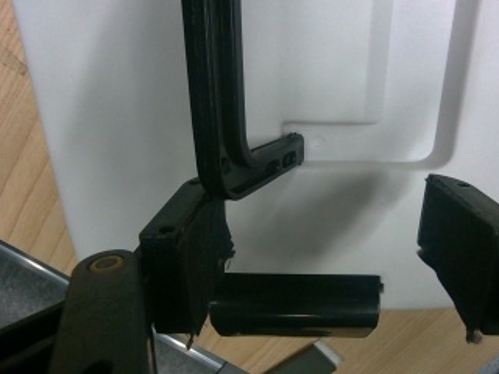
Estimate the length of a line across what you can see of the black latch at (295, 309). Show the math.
Real size ≈ 2.5 cm
Edges: (295, 274), (295, 335)
Apparent size = 335 − 274 = 61 px
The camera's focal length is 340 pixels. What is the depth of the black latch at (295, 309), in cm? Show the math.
Distance from the camera = focal length × real size ÷ apparent size = 340 × 2.5 ÷ 61 = 13.9 cm
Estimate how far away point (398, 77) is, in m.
0.114
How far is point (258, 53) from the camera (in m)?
0.110
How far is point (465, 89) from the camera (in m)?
0.113
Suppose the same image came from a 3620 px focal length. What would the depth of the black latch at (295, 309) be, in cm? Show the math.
Distance from the camera = focal length × real size ÷ apparent size = 3620 × 2.5 ÷ 61 = 148.4 cm
